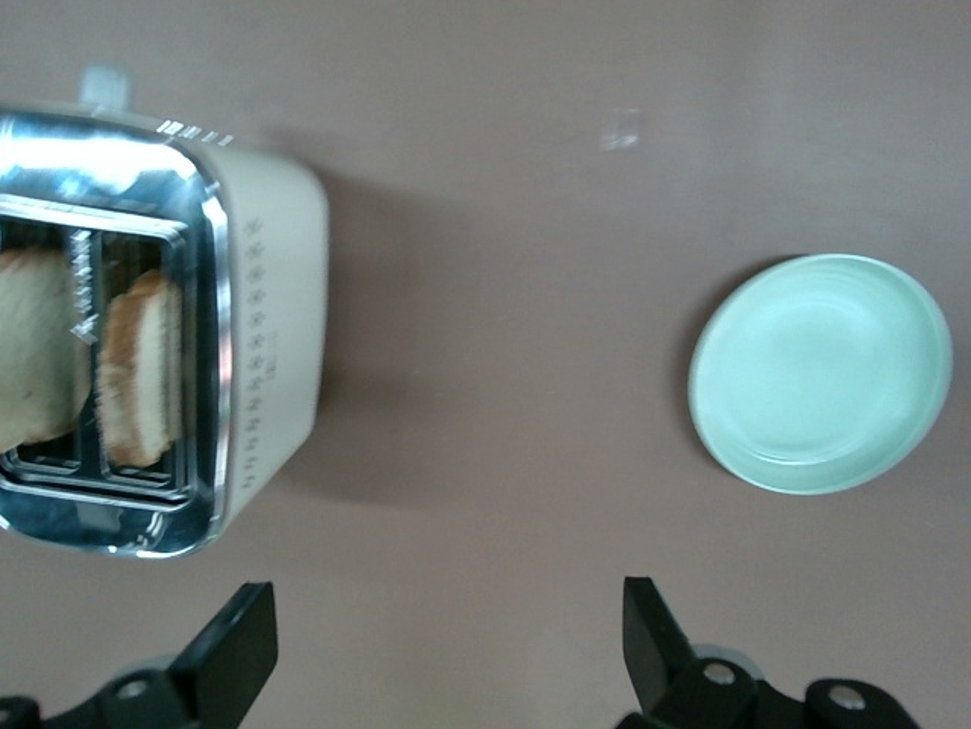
A stop to keep the toaster from being dragged toward the gripper should go on which side of the toaster, right or left, in the camera's view?
Right
To move the toaster farther from the frame's centre, would a left or right pan of the camera help?
Right
